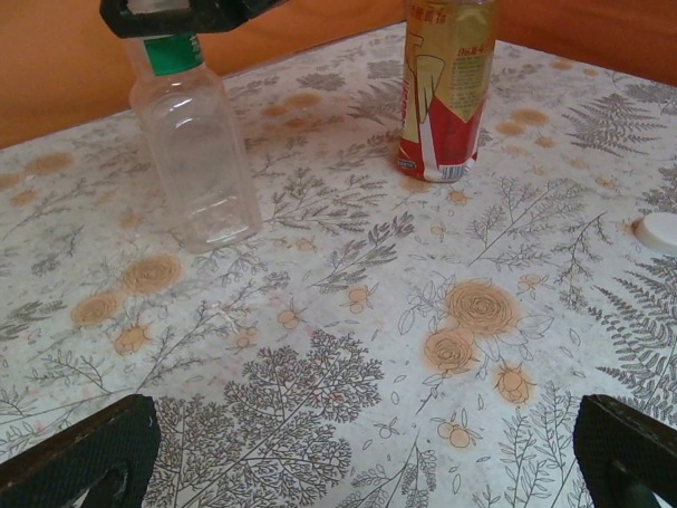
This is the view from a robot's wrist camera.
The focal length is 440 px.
1. From the camera's own point of view, is the white cap @ 665,233 toward its left or right?
Right
2. Relative to the bottle @ 176,97, which way, right or left in the camera view, is the gripper's sideways misalignment?
Right
3. Cropping away the upper part of the picture bit by bit, which of the white cap @ 665,233 or the bottle @ 176,97 is the last to remain?
The white cap
4. Answer false or true: the white cap @ 665,233 is to the left of the bottle @ 176,97.
False
